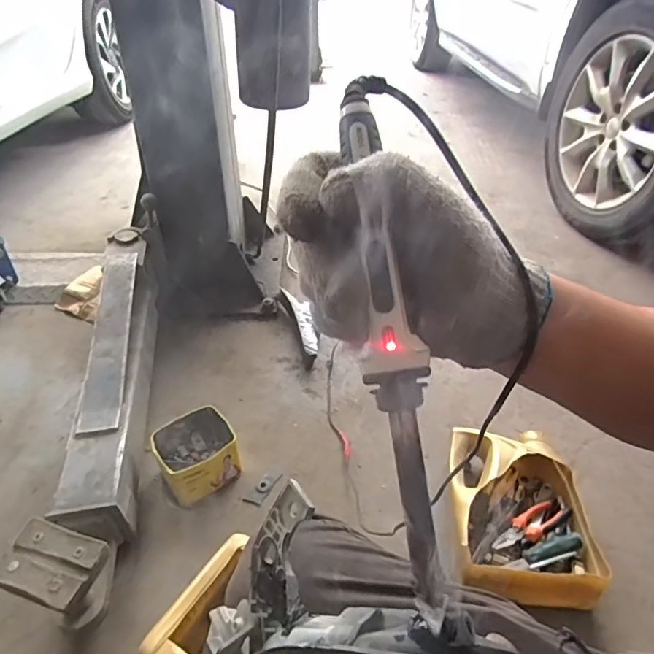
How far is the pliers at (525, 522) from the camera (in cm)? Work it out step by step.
Edges: (491, 548), (551, 501)
Actual size parallel to the image plane ≈ 12.3 cm
Apparent size = √((551 − 491)² + (548 − 501)²) = 76 px
Focal length ≈ 500 px
Distance = focal length × actual size ÷ apparent size = 500 × 12.3 ÷ 76 = 80.9 cm
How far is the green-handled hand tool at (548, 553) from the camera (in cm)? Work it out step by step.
Edges: (505, 566), (582, 540)
Actual size parallel to the image plane ≈ 12.7 cm
Apparent size = √((582 − 505)² + (566 − 540)²) = 81 px
Distance = focal length × actual size ÷ apparent size = 500 × 12.7 ÷ 81 = 78.4 cm
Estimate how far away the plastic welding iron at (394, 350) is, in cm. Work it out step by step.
Edges: (377, 129), (421, 613)
Actual size parallel to the image plane ≈ 20.5 cm
Apparent size = √((421 − 377)² + (613 − 129)²) = 486 px
Distance = focal length × actual size ÷ apparent size = 500 × 20.5 ÷ 486 = 21.1 cm
